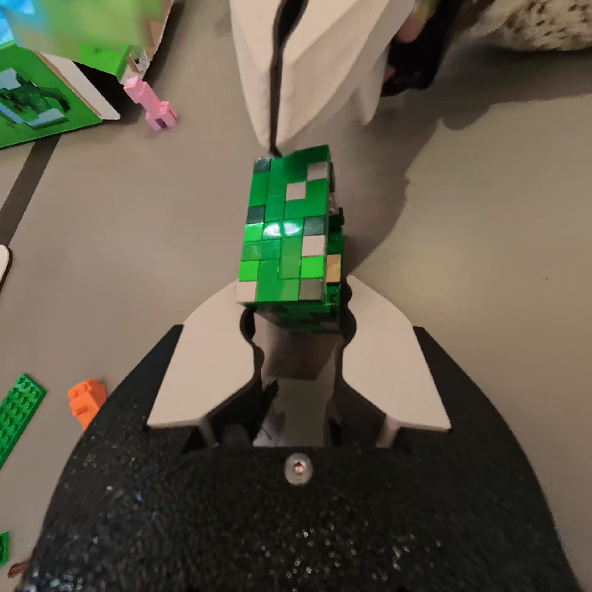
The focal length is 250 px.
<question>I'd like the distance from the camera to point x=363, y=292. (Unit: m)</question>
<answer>About 0.112 meters from the camera.</answer>
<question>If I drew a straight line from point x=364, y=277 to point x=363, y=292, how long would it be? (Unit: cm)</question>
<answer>Looks like 3.8 centimeters.</answer>
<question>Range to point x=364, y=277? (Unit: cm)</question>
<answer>Around 14.7 centimeters.</answer>
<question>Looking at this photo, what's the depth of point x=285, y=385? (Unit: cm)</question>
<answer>I'd say 14.0 centimeters.</answer>
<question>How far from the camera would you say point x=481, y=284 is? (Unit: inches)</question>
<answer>5.1 inches or so.</answer>
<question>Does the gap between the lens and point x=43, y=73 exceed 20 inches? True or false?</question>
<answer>false</answer>
